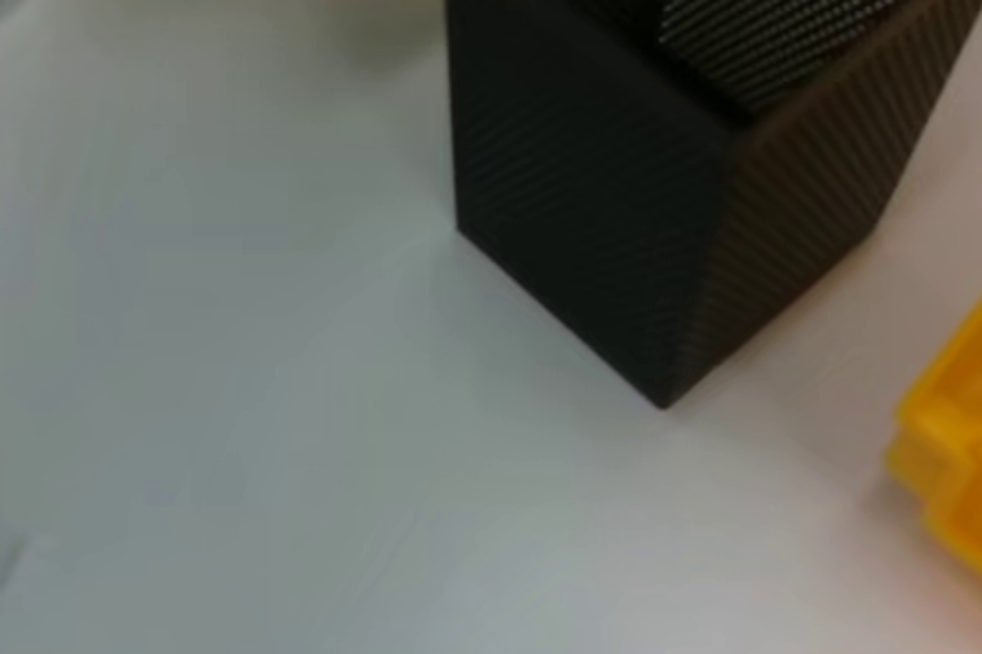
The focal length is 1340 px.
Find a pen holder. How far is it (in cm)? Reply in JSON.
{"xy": [686, 162], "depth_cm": 22.7}
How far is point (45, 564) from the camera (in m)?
0.318
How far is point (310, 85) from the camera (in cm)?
35.8
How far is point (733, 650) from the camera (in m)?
0.289
